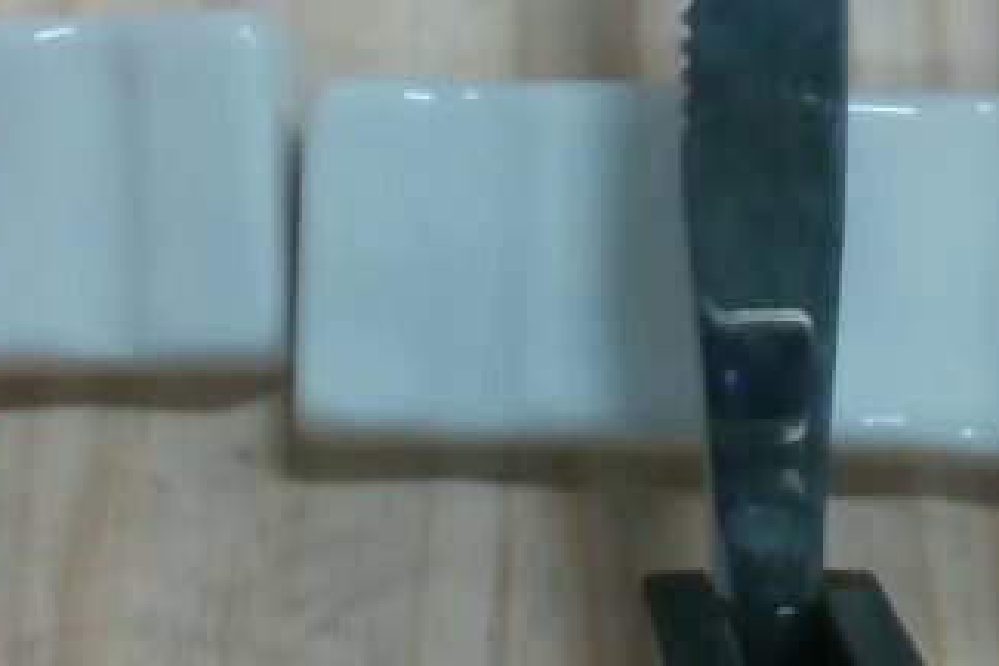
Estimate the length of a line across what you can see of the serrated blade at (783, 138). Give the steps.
Physical size ≈ 1.5 cm
Edges: (686, 138), (843, 138)
Size in pixels = 843 - 686 = 157 px
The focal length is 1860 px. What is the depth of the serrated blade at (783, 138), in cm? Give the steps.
Distance = focal length × physical size / size in pixels = 1860 × 1.5 / 157 = 17.8 cm
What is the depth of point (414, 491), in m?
0.24
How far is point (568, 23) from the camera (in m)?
0.25
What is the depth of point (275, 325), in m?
0.24
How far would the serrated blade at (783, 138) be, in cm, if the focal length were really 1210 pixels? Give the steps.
Distance = focal length × physical size / size in pixels = 1210 × 1.5 / 157 = 11.6 cm
